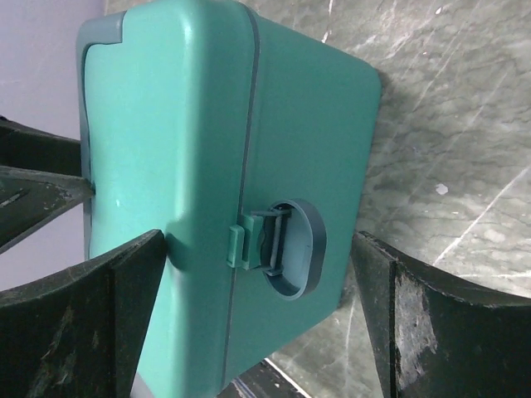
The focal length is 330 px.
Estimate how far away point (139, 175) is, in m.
0.166
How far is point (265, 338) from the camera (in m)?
0.199
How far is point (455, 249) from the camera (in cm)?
20.6
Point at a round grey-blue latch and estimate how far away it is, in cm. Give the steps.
Position in the image: (292, 253)
Edges: (287, 298), (299, 200)
Span in the image = sqrt((299 - 287)^2 + (298 - 200)^2) = 99 px
Real span: about 4.8 cm
Distance from the camera = focal length * real span / span in the image = 330 * 4.8 / 99 = 16.0 cm
